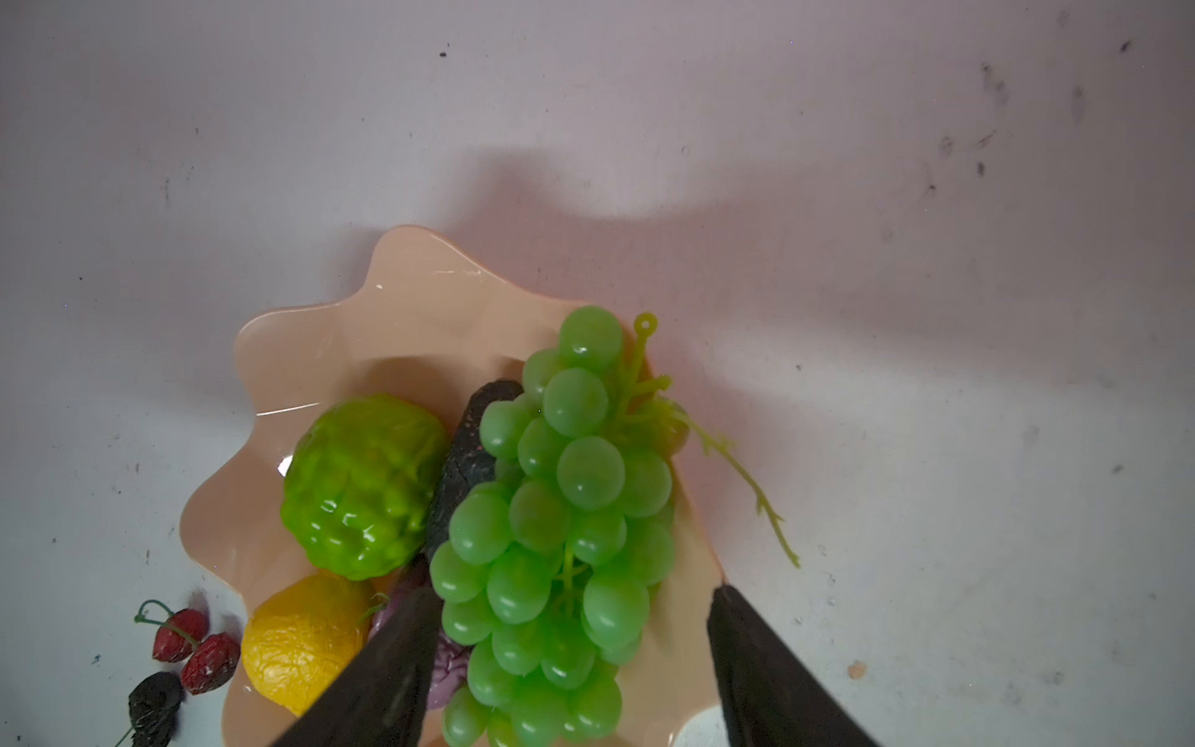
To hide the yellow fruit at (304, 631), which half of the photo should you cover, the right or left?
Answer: left
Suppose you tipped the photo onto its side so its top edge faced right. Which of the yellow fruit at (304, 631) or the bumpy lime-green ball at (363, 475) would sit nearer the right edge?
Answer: the bumpy lime-green ball
